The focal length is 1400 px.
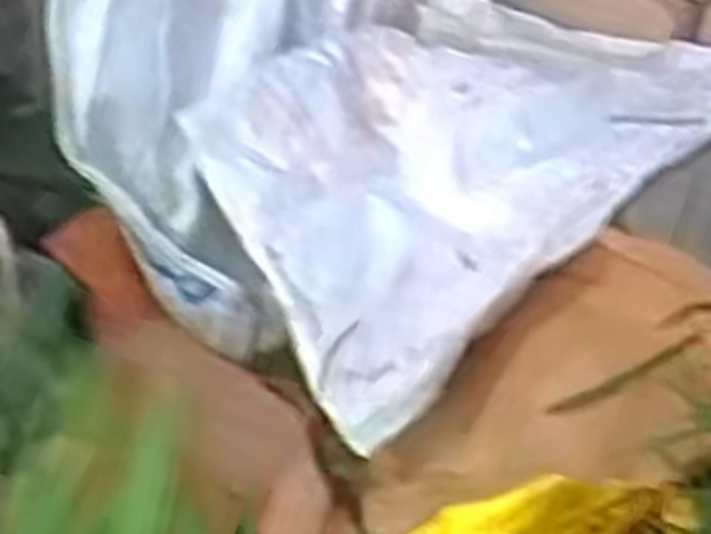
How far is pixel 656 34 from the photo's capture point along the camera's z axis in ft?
5.052

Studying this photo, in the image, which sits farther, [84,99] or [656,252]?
[84,99]

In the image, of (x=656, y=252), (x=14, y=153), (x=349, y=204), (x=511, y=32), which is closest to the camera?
(x=656, y=252)

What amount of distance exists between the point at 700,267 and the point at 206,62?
495 millimetres

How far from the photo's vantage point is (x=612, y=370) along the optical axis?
3.794ft

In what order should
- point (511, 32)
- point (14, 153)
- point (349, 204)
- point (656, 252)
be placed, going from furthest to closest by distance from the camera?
point (511, 32), point (14, 153), point (349, 204), point (656, 252)

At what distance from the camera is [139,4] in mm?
1312

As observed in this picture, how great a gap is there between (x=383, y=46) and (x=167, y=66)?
0.238m

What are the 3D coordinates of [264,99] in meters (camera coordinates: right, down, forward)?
(-0.085, -0.157, 1.313)

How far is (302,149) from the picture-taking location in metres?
1.277

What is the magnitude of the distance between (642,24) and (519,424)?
1.916ft

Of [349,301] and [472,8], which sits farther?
[472,8]

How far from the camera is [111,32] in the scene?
1304 mm

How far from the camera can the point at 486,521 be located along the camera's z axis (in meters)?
0.922

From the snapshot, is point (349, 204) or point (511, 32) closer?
point (349, 204)

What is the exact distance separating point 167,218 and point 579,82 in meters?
0.440

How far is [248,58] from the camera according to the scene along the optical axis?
4.395 ft

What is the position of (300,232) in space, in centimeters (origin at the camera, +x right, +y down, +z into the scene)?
(-4.8, -3.0, 122.2)

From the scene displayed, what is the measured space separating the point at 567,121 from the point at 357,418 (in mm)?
373

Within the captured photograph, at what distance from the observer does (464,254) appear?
1.231 metres

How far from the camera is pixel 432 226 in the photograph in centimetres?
126.2

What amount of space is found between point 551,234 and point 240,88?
324 millimetres

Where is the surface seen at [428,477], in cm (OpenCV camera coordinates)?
(6.1, 17.5, 118.0)
